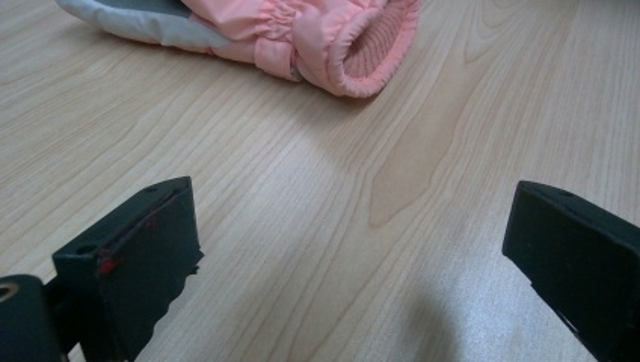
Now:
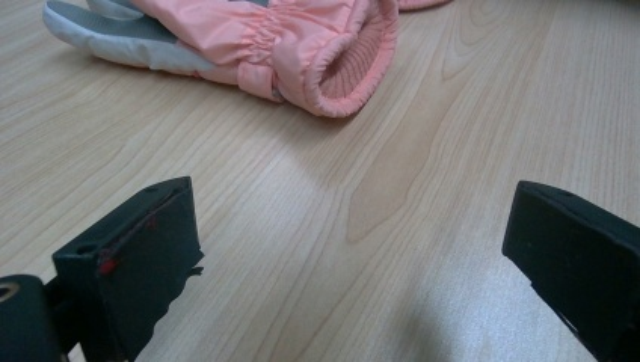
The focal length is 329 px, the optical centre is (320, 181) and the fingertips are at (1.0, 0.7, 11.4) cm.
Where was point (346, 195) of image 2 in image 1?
[368, 177]
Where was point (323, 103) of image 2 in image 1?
[346, 82]
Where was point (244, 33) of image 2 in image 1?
[262, 7]
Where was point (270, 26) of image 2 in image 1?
[290, 1]
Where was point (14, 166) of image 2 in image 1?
[23, 142]
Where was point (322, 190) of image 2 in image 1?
[343, 172]
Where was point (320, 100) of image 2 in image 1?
[343, 78]
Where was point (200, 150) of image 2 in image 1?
[214, 129]
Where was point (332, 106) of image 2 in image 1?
[355, 85]
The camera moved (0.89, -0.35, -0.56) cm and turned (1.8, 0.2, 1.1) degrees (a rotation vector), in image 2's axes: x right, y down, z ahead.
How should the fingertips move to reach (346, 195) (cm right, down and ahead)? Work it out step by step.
Same point in image 1: (368, 177)
Lens distortion: small
With the camera's turn undone = (368, 177) rotated by (-1.8, -0.2, -1.1) degrees = (367, 186)
Disparity in x = 367 - 346 = 21 px
Pixels from centre = 367 - 320 = 47 px
Depth = (focal length × move right - pixels from centre × move ahead) / disparity = (329 × 0.89 - 47 × (-0.56)) / 21 = (292.81 - (-26.32)) / 21 = 319.13 / 21 = 15.2 cm
Right of the camera = (x - centre x) × depth / focal length = (346 - 320) × 15.2 / 329 = 1.2 cm
Down from the camera = (y - centre y) × depth / focal length = (195 - 181) × 15.2 / 329 = 0.6 cm
From the fingertips = (right, down, depth) - fingertips = (1.2, 0.6, 15.2) - (1.0, 0.7, 11.4) = (0.2, -0.1, 3.8) cm
Would the fingertips close on that exact spot? no
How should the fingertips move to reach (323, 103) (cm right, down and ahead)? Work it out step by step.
Same point in image 1: (346, 82)
Lens distortion: small
With the camera's turn undone = (346, 82) rotated by (-1.8, -0.2, -1.1) degrees = (343, 93)
Disparity in x = 343 - 323 = 20 px
Pixels from centre = 343 - 320 = 23 px
Depth = (focal length × move right - pixels from centre × move ahead) / disparity = (329 × 0.89 - 23 × (-0.56)) / 20 = (292.81 - (-12.88)) / 20 = 305.69 / 20 = 15.3 cm
Right of the camera = (x - centre x) × depth / focal length = (323 - 320) × 15.3 / 329 = 0.1 cm
Down from the camera = (y - centre y) × depth / focal length = (103 - 181) × 15.3 / 329 = -3.6 cm
From the fingertips = (right, down, depth) - fingertips = (0.1, -3.6, 15.3) - (1.0, 0.7, 11.4) = (-0.9, -4.3, 3.9) cm
Would the fingertips close on that exact spot? no
